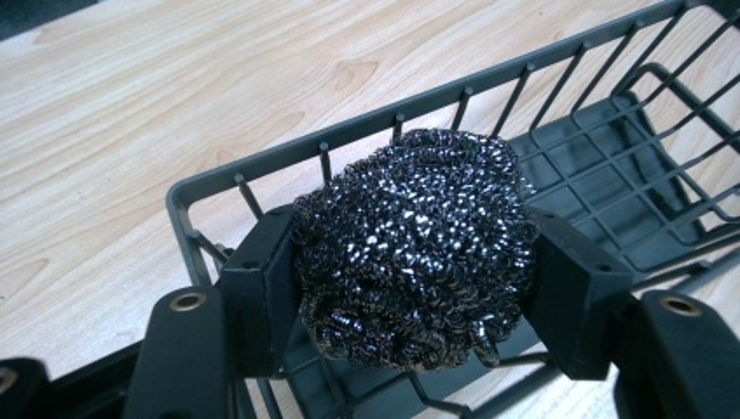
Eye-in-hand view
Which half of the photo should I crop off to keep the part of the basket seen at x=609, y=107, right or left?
left
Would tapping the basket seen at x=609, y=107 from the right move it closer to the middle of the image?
yes
